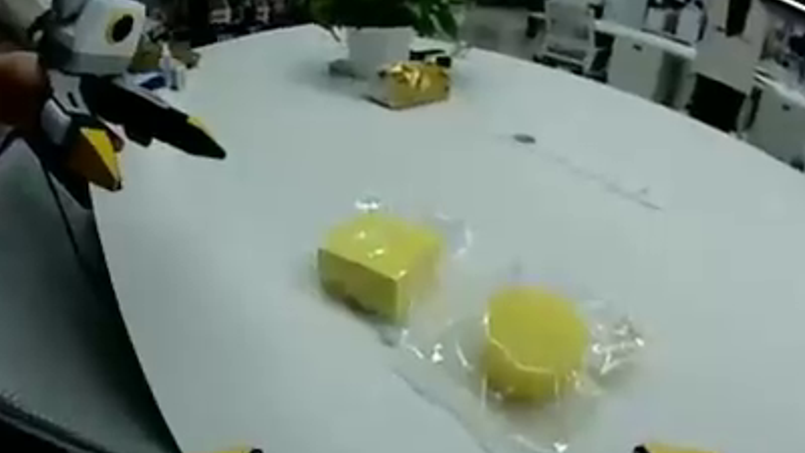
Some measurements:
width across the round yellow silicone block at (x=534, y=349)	6.9 cm.
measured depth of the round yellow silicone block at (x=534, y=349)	27.4 cm.
